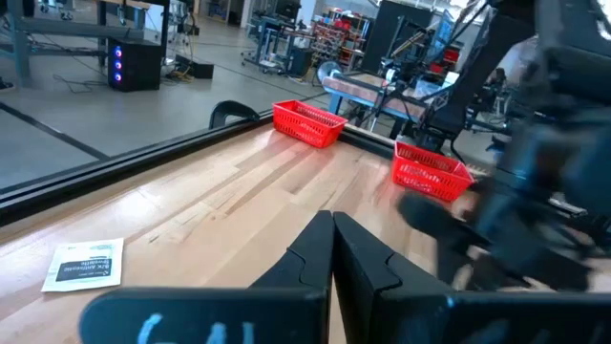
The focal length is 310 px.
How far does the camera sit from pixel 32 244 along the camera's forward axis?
10.74 inches

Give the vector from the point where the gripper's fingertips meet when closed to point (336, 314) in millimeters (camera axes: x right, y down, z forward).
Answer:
(17, 113, 181)

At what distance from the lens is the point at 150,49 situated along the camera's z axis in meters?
3.273

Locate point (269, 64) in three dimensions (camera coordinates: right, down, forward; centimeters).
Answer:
(-53.9, -155.6, 435.9)

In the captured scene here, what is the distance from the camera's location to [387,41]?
212.3cm

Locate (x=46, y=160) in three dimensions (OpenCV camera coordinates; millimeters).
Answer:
(-1593, -90, 1862)

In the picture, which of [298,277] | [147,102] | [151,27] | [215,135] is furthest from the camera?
[151,27]

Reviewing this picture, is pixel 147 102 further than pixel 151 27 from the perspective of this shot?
No

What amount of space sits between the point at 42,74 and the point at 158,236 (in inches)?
153.41

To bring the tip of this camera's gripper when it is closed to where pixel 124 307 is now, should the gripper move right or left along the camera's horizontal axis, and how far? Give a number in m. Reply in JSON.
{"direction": "left", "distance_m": 0.030}

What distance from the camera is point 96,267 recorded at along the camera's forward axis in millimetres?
268

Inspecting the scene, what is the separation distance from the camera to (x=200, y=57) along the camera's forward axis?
14.186 ft

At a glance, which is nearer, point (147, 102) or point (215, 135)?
point (215, 135)

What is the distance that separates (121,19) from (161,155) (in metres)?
3.844

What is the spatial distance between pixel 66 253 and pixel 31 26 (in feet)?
11.691

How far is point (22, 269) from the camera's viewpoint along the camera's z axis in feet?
0.818

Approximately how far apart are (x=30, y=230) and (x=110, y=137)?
7.895ft

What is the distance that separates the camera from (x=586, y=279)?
24.1 cm

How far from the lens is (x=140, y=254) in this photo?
0.966ft

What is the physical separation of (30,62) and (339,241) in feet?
14.882

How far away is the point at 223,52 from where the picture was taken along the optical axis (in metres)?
4.647

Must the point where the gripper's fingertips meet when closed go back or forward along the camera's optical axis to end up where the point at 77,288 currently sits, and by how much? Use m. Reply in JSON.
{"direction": "forward", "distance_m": 0.137}

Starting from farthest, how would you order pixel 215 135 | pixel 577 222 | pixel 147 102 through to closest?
pixel 147 102, pixel 577 222, pixel 215 135

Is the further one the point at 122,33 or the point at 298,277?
the point at 122,33

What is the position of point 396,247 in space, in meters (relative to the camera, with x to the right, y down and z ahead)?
(0.119, 0.098, 0.415)

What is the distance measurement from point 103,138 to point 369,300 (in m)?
2.712

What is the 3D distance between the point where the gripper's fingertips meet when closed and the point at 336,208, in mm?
362
